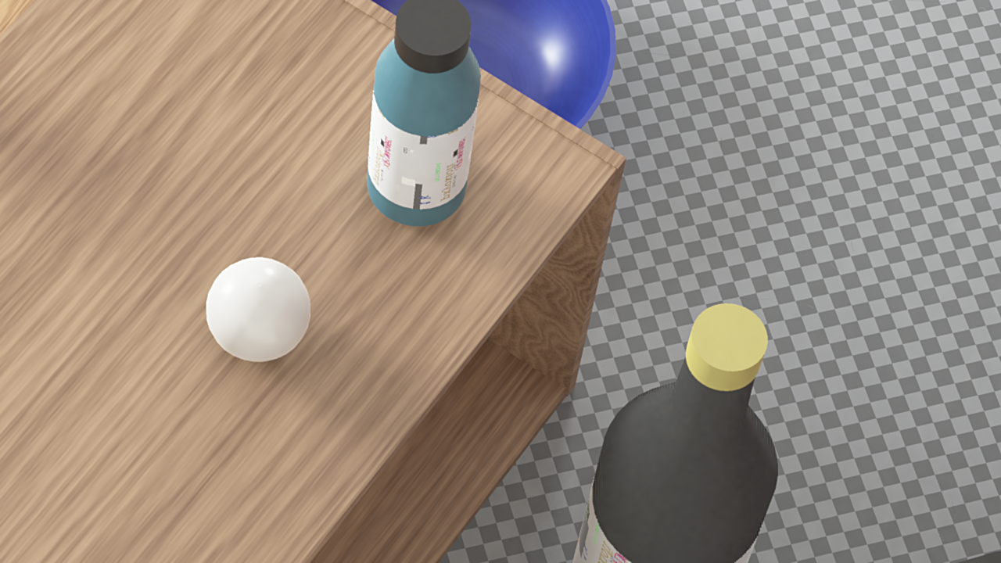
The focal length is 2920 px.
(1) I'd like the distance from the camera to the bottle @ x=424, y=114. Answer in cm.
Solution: Approx. 117.3 centimetres
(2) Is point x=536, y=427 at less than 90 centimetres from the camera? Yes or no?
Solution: No
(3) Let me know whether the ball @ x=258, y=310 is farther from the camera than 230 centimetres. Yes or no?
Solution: No
